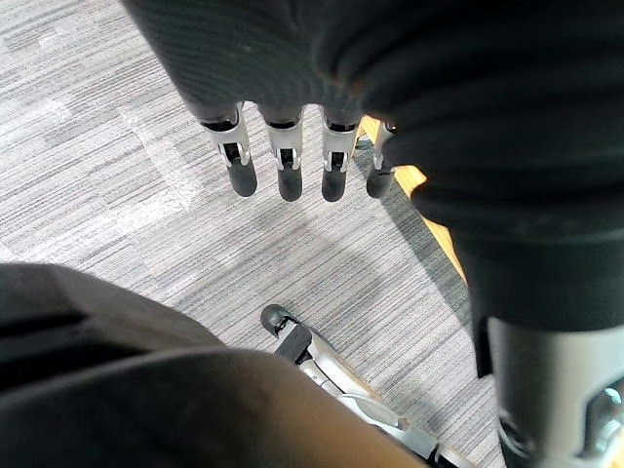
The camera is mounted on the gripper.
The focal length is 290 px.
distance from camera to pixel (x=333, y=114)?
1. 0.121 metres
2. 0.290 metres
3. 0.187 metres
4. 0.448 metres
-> 1.
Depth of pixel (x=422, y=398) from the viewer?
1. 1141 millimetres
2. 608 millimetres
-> 2.
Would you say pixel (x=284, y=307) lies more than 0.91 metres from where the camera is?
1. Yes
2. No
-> 2.
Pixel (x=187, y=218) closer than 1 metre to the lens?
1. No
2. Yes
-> 2.
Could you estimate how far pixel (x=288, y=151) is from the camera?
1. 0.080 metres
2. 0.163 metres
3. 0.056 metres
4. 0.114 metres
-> 2.
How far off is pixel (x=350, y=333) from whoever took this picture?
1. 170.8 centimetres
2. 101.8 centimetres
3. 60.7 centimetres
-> 3.
